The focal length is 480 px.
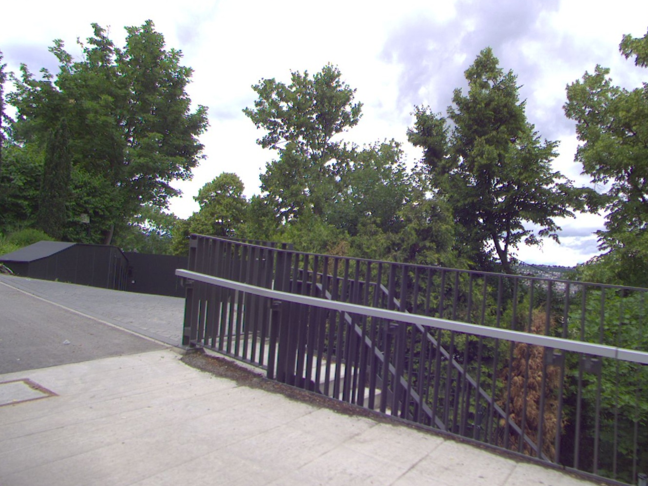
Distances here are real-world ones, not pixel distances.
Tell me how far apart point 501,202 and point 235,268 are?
15589 mm

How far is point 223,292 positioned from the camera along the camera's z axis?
5.42 m

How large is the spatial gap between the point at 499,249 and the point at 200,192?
27.3m

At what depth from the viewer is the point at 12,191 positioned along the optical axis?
1486 centimetres

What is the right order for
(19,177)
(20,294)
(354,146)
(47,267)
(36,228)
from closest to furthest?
(20,294) < (47,267) < (19,177) < (36,228) < (354,146)

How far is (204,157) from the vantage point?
23524 mm

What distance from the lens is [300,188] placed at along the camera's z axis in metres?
24.3

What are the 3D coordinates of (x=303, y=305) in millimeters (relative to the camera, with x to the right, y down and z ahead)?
(-192, 583, 4713)

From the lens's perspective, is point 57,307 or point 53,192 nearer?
point 57,307

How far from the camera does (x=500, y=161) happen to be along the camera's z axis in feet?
65.5

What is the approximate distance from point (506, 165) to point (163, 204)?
566 inches

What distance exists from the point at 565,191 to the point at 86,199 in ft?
57.1

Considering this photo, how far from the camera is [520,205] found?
764 inches

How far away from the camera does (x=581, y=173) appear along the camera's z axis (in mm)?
20178

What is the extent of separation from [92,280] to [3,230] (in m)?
3.83

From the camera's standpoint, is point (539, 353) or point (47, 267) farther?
point (47, 267)

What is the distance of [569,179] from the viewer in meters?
18.9

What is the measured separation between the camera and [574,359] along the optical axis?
862 centimetres

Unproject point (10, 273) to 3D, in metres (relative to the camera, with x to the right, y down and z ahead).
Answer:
(-6.76, 0.66, 11.27)

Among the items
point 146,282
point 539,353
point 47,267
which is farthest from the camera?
point 146,282

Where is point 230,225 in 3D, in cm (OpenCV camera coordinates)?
(-779, -140, 4184)

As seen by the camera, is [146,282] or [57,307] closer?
[57,307]

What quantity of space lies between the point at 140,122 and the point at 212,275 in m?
16.7
